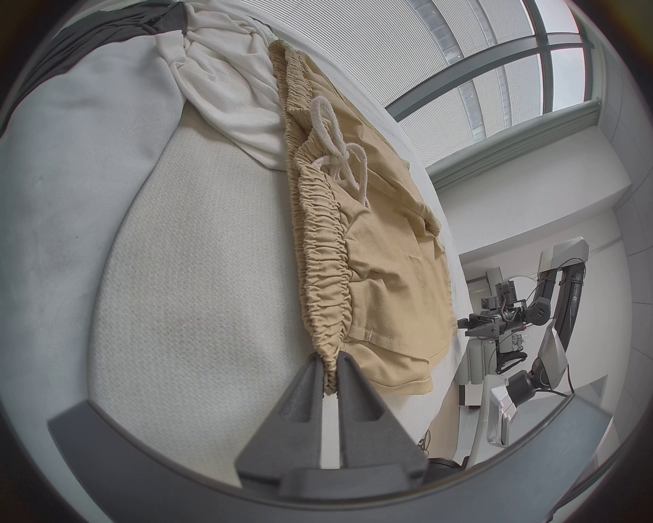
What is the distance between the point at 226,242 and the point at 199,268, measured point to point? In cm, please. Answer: Looks like 2.0cm.
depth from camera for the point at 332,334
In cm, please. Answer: Maybe 8.3cm.
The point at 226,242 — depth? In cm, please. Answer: It's roughly 8.4cm from the lens.
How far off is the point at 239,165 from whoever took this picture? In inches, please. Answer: Its depth is about 4.0in.
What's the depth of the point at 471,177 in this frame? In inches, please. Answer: Estimated at 56.5in.
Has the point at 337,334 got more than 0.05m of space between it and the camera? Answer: Yes
